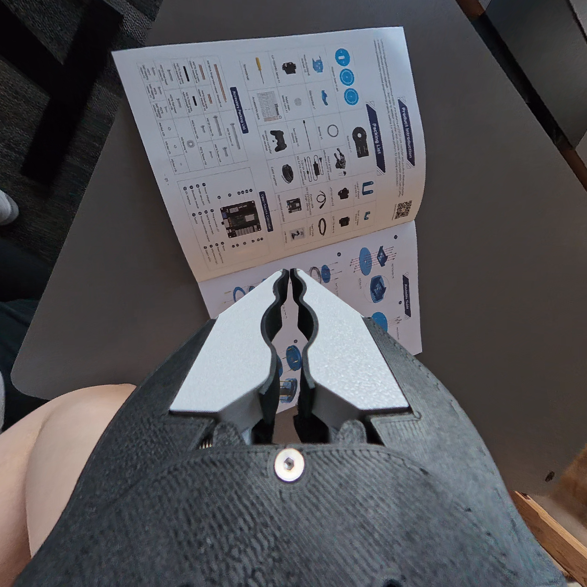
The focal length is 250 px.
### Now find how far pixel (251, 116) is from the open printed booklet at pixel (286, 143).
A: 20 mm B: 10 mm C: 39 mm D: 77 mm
C

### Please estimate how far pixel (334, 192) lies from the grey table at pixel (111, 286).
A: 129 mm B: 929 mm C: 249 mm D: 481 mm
C

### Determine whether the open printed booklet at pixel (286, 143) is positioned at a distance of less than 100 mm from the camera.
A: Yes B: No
B

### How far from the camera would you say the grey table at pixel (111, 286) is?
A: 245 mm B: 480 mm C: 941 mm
A

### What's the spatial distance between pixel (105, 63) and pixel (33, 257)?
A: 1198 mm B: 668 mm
B

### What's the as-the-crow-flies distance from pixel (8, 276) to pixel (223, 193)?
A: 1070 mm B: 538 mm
B

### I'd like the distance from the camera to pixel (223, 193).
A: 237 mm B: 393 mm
A

